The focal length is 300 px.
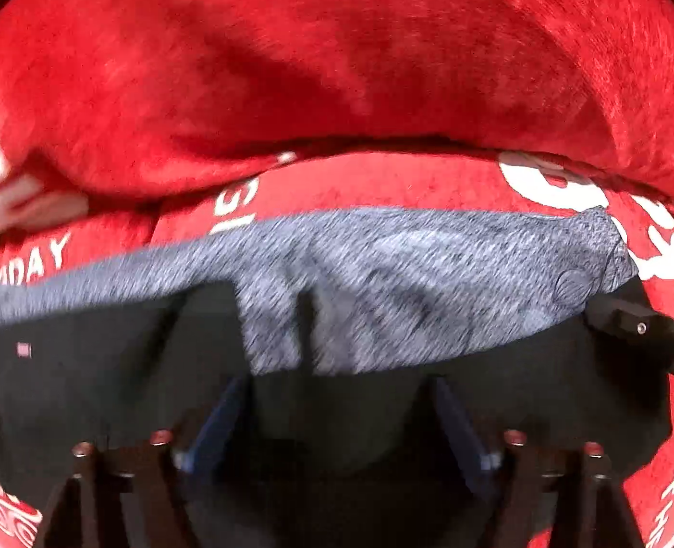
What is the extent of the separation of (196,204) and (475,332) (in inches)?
7.98

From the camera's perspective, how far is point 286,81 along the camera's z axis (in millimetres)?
132

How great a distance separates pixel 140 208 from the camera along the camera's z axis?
0.211 metres

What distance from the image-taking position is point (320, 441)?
10.1 cm

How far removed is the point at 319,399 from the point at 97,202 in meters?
0.249

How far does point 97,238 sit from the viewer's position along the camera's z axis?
0.625ft

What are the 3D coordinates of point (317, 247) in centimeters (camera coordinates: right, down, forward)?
(-0.8, -1.1, 12.9)

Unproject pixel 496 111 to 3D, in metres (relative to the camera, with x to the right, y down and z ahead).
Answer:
(0.100, -0.106, 0.148)

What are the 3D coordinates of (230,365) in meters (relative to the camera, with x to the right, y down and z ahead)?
(-0.047, 0.039, 0.118)

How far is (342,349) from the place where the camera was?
114 millimetres

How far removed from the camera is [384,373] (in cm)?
11.1

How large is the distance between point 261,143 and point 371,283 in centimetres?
13.1

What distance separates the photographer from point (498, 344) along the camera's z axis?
0.369 ft

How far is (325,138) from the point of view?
0.191 m

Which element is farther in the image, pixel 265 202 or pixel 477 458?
pixel 265 202

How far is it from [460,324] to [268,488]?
10.4cm

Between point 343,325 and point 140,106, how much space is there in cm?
17.5

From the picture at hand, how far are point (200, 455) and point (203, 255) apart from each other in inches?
3.69

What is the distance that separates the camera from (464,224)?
13.1 centimetres

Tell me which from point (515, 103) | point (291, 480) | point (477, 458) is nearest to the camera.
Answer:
point (477, 458)

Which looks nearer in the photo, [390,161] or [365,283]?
[365,283]

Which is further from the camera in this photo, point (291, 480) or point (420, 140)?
point (420, 140)

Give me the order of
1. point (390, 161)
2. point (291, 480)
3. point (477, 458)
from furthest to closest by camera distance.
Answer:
point (390, 161)
point (291, 480)
point (477, 458)
